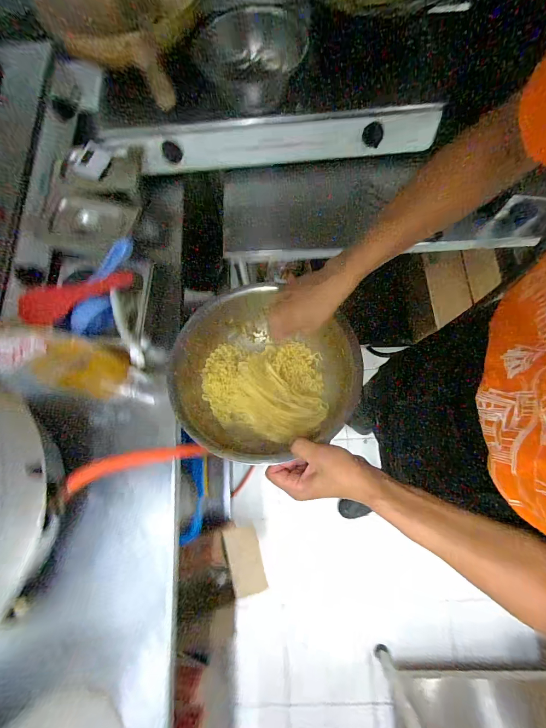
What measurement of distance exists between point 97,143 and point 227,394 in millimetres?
564

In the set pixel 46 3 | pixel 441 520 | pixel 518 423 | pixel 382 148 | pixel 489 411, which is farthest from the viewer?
pixel 382 148

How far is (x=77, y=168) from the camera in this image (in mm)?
682

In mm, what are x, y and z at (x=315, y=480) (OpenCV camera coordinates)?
(53, 143, 413)

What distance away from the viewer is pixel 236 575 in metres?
1.049

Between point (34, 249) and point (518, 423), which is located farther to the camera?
point (34, 249)

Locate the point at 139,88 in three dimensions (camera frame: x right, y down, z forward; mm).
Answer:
(-244, -503, 614)

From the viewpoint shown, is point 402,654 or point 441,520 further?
point 402,654

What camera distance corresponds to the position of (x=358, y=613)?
122.9 centimetres

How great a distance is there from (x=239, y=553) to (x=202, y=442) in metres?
0.759

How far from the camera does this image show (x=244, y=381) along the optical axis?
1.845ft

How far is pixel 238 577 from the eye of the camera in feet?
3.425

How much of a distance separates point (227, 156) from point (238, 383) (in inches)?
19.64

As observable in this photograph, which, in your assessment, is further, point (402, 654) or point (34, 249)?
point (402, 654)

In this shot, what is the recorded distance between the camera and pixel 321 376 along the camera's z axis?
1.866 feet

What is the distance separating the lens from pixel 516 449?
0.957 ft

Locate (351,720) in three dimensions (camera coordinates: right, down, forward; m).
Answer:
(0.250, 1.132, 1.068)

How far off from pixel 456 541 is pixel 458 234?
1.957ft

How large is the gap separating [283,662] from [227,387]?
1139 millimetres

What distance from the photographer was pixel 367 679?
3.708 ft

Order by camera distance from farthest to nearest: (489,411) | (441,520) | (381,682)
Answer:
(381,682), (441,520), (489,411)

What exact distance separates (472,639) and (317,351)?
1276mm

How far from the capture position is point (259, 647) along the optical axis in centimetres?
114.9
